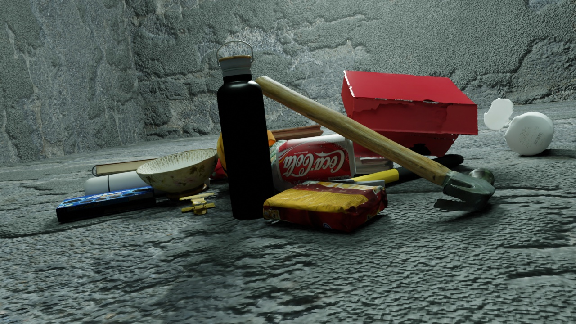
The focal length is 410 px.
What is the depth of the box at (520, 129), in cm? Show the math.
Edge pixels: (484, 114), (550, 142)
Actual size parallel to the image plane ≈ 14.3 cm
Size in pixels = √((550 − 484)² + (142 − 114)²) = 72 px
Depth = focal length × actual size / size in pixels = 410 × 14.3 / 72 = 81.4 cm
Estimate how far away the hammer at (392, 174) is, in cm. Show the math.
Edge pixels: (347, 183), (463, 157)
Actual size parallel to the image plane ≈ 19.1 cm
Size in pixels = √((463 − 347)² + (183 − 157)²) = 119 px
Depth = focal length × actual size / size in pixels = 410 × 19.1 / 119 = 65.8 cm
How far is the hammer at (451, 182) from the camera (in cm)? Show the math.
Edge pixels: (263, 93), (494, 193)
Actual size parallel to the image plane ≈ 32.0 cm
Size in pixels = √((494 − 263)² + (193 − 93)²) = 252 px
Depth = focal length × actual size / size in pixels = 410 × 32.0 / 252 = 52.1 cm
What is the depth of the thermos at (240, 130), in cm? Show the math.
Edge pixels: (235, 40), (251, 219)
Actual size parallel to the image plane ≈ 24.0 cm
Size in pixels = √((251 − 235)² + (219 − 40)²) = 180 px
Depth = focal length × actual size / size in pixels = 410 × 24.0 / 180 = 54.7 cm
